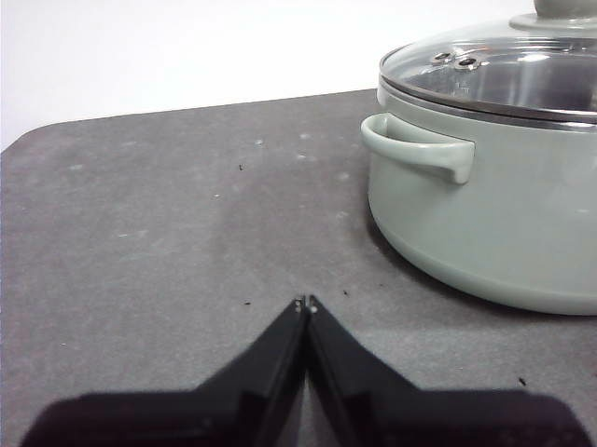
- nearer item, the point at (x=142, y=25) vs the point at (x=73, y=242): point at (x=73, y=242)
- the point at (x=188, y=321) distance from viewpoint (cm): 29.5
- the point at (x=348, y=426) z-depth (cm): 7.0
- the point at (x=521, y=161) farther than the point at (x=275, y=330) by (cm): 11.1
- measured depth of the point at (x=543, y=135) (cm): 20.7
